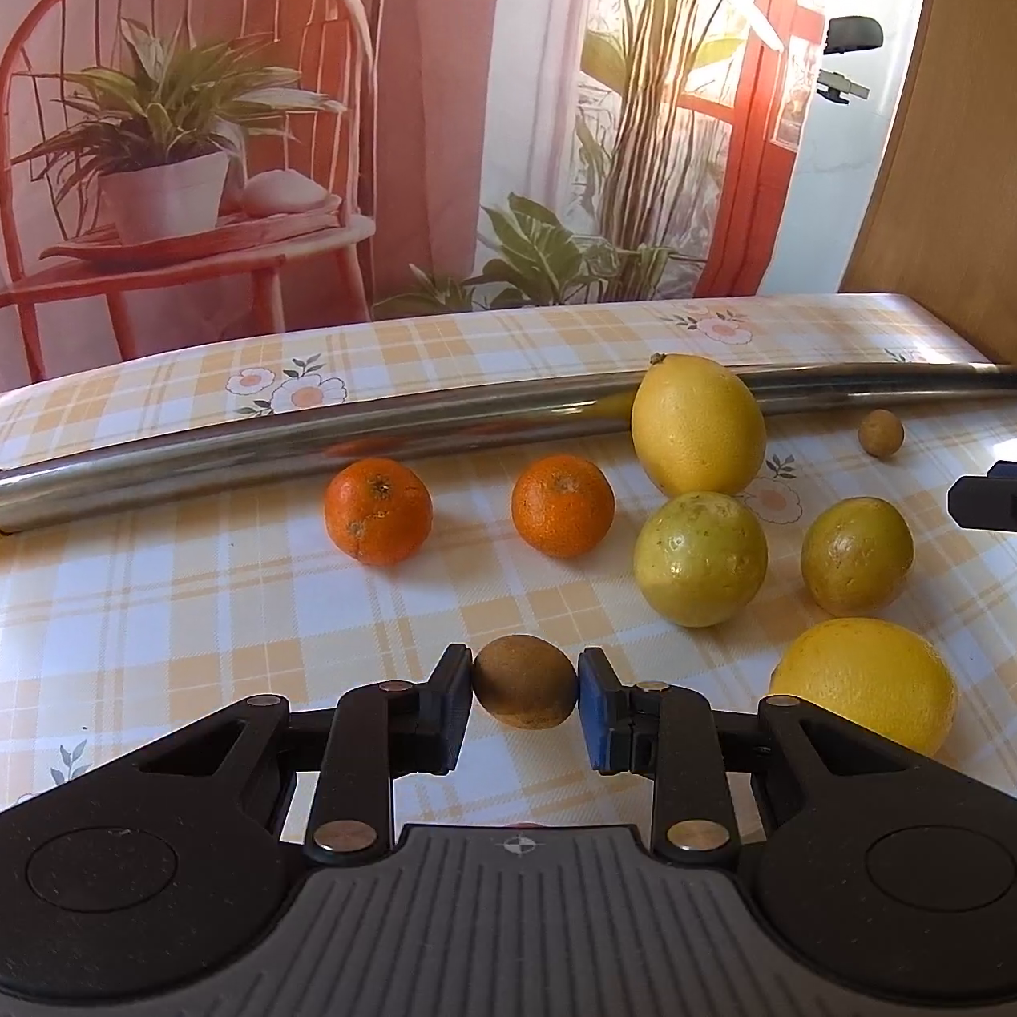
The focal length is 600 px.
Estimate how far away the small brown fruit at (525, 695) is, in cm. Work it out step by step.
Actual span: about 2.3 cm
Endpoints: (525, 635), (525, 729)
Span in the image = 729 - 635 = 94 px
Distance = focal length * actual span / span in the image = 600 * 2.3 / 94 = 14.7 cm
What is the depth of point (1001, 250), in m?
0.426
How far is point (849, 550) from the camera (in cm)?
19.4
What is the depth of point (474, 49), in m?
0.441
